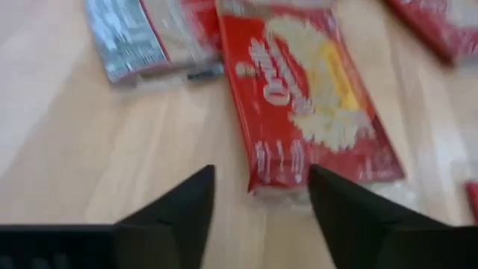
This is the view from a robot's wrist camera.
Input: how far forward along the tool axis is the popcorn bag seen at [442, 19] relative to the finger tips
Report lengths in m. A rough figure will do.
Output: 0.15 meters
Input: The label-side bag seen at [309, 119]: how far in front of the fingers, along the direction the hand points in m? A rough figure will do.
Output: 0.05 meters
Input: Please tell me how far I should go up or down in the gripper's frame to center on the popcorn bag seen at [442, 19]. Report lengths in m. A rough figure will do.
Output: 0.08 meters up
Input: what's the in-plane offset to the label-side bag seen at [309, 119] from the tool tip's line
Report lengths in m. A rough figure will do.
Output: 0.03 meters right; 0.01 meters up
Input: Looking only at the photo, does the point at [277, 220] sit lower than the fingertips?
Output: yes
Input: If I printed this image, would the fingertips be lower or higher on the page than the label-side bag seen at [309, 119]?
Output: lower
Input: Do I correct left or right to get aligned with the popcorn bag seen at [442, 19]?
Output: right
